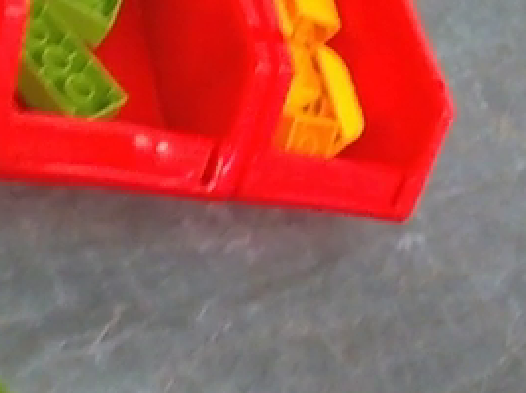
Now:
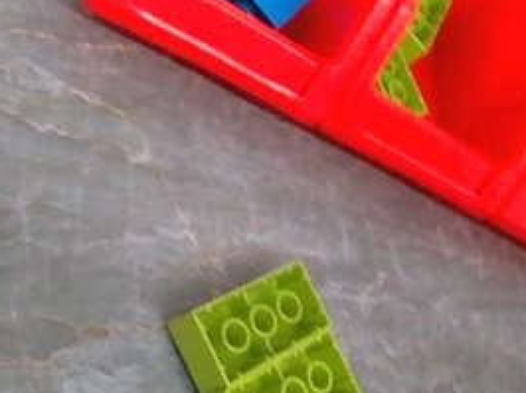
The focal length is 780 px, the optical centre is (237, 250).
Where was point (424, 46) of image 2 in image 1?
[107, 19]
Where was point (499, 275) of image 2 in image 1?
[275, 247]
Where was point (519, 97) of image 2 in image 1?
[224, 54]
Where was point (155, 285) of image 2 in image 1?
out of view
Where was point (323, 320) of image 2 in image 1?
out of view
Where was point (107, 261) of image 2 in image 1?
out of view
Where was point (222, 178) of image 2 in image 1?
out of view
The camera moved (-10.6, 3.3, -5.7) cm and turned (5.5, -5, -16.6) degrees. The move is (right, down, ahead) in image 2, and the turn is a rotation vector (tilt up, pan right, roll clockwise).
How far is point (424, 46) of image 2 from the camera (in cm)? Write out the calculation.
In image 1: (107, 19)
Lens distortion: small
With the camera's turn undone = (107, 19) rotated by (-5.5, 5, 16.6) degrees = (236, 82)
Shift in x = 236 - 424 = -188 px
Pixels from centre = 236 - 237 = -1 px
Depth = (focal length * move right - pixels from centre * move ahead) / shift = (780 * (-10.6) - (-1) * (-5.7)) / (-188) = (-8268 - 5.7) / (-188) = -8273.7 / (-188) = 44.0 cm
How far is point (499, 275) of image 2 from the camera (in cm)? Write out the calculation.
In image 1: (275, 247)
Lens distortion: small
With the camera's turn undone = (275, 247) rotated by (-5.5, 5, 16.6) degrees = (332, 342)
Shift in x = 332 - 499 = -167 px
Pixels from centre = 332 - 237 = 95 px
Depth = (focal length * move right - pixels from centre * move ahead) / shift = (780 * (-10.6) - 95 * (-5.7)) / (-167) = (-8268 - (-541.5)) / (-167) = -7726.5 / (-167) = 46.3 cm
